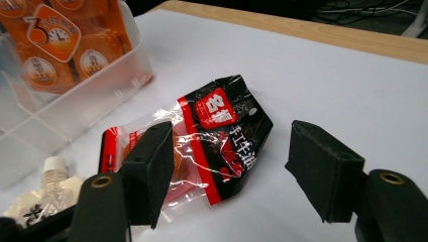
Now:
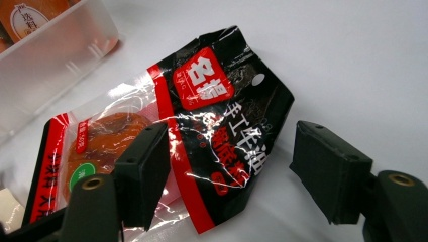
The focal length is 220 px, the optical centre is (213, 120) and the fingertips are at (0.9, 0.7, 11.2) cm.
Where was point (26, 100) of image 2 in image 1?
[84, 116]
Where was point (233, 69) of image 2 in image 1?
[237, 103]
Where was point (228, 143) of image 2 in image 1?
[232, 150]
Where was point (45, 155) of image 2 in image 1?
[104, 155]
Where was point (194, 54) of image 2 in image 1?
[210, 92]
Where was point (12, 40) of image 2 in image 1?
[78, 73]
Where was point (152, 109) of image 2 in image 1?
[181, 127]
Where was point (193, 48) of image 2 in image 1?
[210, 87]
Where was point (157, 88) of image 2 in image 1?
[184, 113]
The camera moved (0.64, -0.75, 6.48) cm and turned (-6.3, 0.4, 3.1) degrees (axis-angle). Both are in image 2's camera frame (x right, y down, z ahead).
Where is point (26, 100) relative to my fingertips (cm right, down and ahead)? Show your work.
In image 1: (84, 116)
Lens distortion: small
Corrected for the turn = (84, 116) rotated by (6.3, -0.4, -3.1) degrees = (80, 99)
Shift in x = 80 − 26 = 54 px
Pixels from centre = 80 − 213 = -133 px
Depth = (focal length × move right − pixels from centre × move ahead) ÷ shift = (220 × 0.64 − (-133) × 6.48) ÷ 54 = (140.8 − (-861.84)) ÷ 54 = 1002.64 ÷ 54 = 18.6 cm
Right of the camera ≈ -16.0 cm
Down from the camera ≈ -1.8 cm
Offset = (right, down, depth) − fingertips = (-16.0, -1.8, 18.6) − (0.9, 0.7, 11.2) = (-16.9, -2.5, 7.4) cm
Is that point where the fingertips would close? no
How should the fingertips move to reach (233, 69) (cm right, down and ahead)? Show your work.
In image 1: (237, 103)
Lens distortion: small
Corrected for the turn = (237, 103) rotated by (6.3, -0.4, -3.1) degrees = (234, 77)
Shift in y = 77 − 69 = 8 px, too small to triangulate
Estimated depth ≈ 13.2 cm
Right of the camera = (x − centre x) × depth ÷ focal length = (233 − 213) × 13.2 ÷ 220 = 1.2 cm
Down from the camera = (y − centre y) × depth ÷ focal length = (69 − 120) × 13.2 ÷ 220 = -3.1 cm
Offset = (right, down, depth) − fingertips = (1.2, -3.1, 13.2) − (0.9, 0.7, 11.2) = (0.3, -3.8, 2.0) cm
Is that point where the fingertips would close? no
